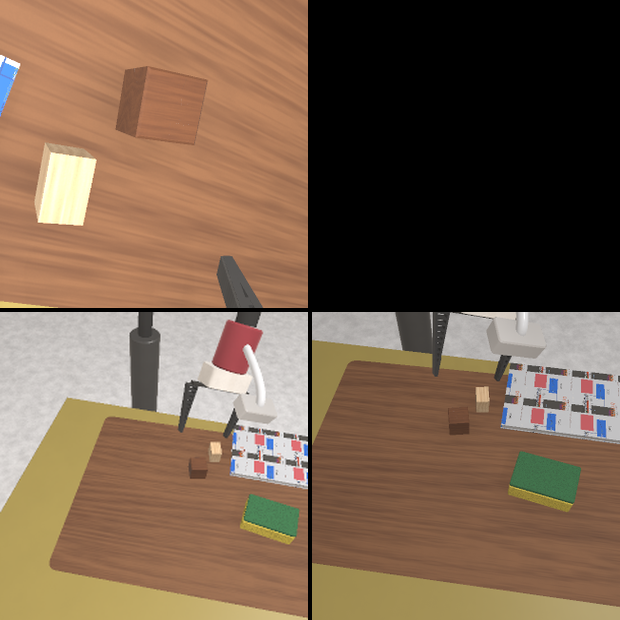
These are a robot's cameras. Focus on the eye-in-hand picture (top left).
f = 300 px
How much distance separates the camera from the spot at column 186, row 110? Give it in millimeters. 141 mm
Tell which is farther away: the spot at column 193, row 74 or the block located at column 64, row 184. the spot at column 193, row 74
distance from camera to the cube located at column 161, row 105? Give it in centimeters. 13.5 cm
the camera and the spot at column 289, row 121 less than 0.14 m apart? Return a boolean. false
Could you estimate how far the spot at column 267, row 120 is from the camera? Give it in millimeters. 204 mm
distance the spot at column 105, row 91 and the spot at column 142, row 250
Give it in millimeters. 97 mm
